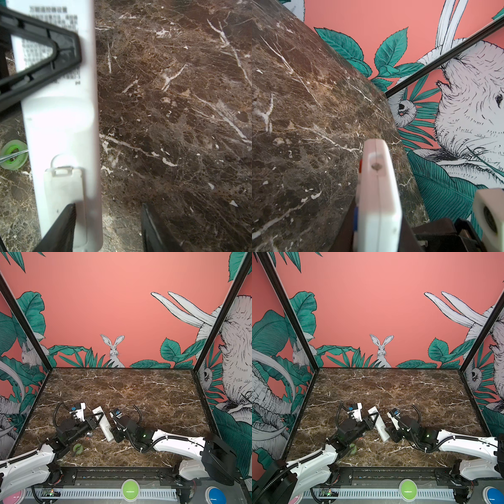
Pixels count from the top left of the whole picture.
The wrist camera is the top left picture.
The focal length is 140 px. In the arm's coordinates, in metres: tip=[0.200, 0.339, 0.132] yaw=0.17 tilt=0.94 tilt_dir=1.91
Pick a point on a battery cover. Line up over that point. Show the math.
Battery cover: at (63, 191)
Spot straight below the gripper: (123, 206)
Error right in the picture ≈ -0.026 m
Error up in the picture ≈ 0.012 m
Picture right, in the arm's axes = (cos(yaw), sin(yaw)) = (cos(0.17), sin(0.17)) = (0.986, 0.169)
Picture up, in the arm's axes = (-sin(yaw), cos(yaw)) = (-0.169, 0.986)
Move = error right * picture right + error up * picture up = -0.026 * (0.986, 0.169) + 0.012 * (-0.169, 0.986) = (-0.028, 0.007) m
New position = tip + move = (0.200, 0.339) + (-0.028, 0.007) = (0.172, 0.346) m
Length of the move = sqrt((-0.028)^2 + 0.007^2) = 0.029 m
Lined up before the move (within 0.02 m)? 0.029 >= 0.02, so no
